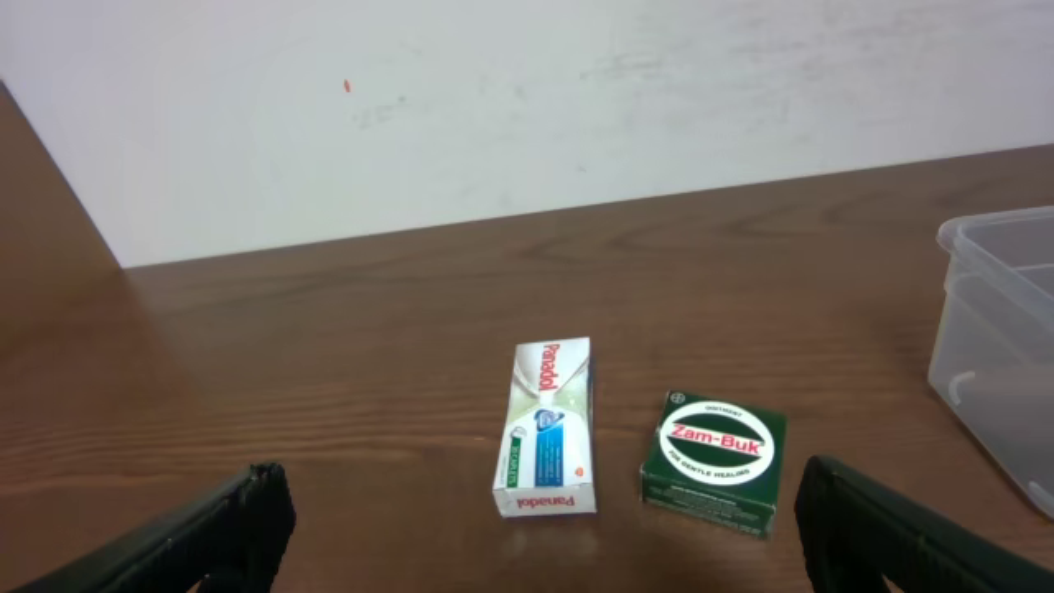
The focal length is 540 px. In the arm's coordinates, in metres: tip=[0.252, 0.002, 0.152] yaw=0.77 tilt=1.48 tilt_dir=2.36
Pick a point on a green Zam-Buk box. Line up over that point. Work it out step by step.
Green Zam-Buk box: at (715, 465)
Spot straight below the gripper: below the picture
Gap right in the picture ~ 0.074 m
Gap up in the picture ~ 0.116 m
Picture right, in the arm's axes = (cos(yaw), sin(yaw)) = (cos(0.77), sin(0.77)) = (0.718, 0.696)
Picture up, in the arm's axes = (-sin(yaw), cos(yaw)) = (-0.696, 0.718)
Move = gap right * picture right + gap up * picture up = 0.074 * (0.718, 0.696) + 0.116 * (-0.696, 0.718) = (-0.028, 0.135) m
New position = tip + move = (0.252, 0.002) + (-0.028, 0.135) = (0.224, 0.137) m
Distance to move = sqrt((-0.028)**2 + 0.135**2) = 0.138 m
Lined up to begin with (within 0.02 m)? 0.138 >= 0.02, so no
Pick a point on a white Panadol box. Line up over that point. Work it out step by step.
White Panadol box: at (547, 430)
Spot straight below the gripper: below the picture
Gap right in the picture ~ -0.008 m
Gap up in the picture ~ 0.144 m
Picture right, in the arm's axes = (cos(yaw), sin(yaw)) = (cos(0.77), sin(0.77)) = (0.718, 0.696)
Picture up, in the arm's axes = (-sin(yaw), cos(yaw)) = (-0.696, 0.718)
Move = gap right * picture right + gap up * picture up = -0.008 * (0.718, 0.696) + 0.144 * (-0.696, 0.718) = (-0.106, 0.098) m
New position = tip + move = (0.252, 0.002) + (-0.106, 0.098) = (0.146, 0.100) m
Distance to move = sqrt((-0.106)**2 + 0.098**2) = 0.144 m
Lined up to begin with (within 0.02 m)? 0.144 >= 0.02, so no
